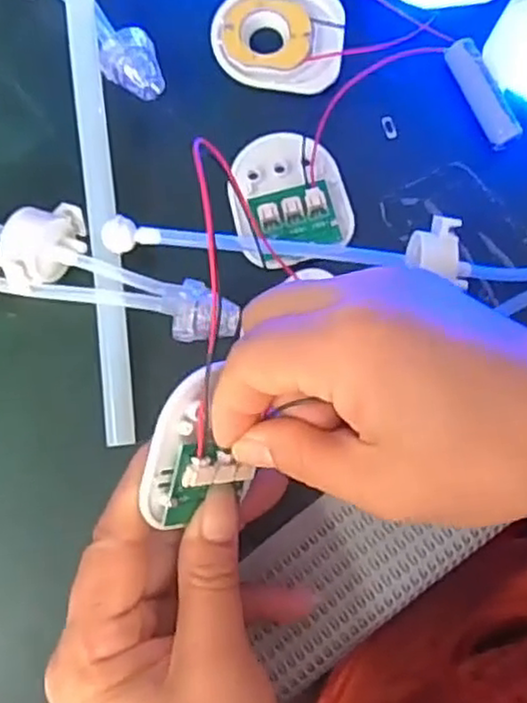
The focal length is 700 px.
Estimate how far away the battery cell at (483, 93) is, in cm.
31.2
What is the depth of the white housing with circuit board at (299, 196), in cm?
30.2
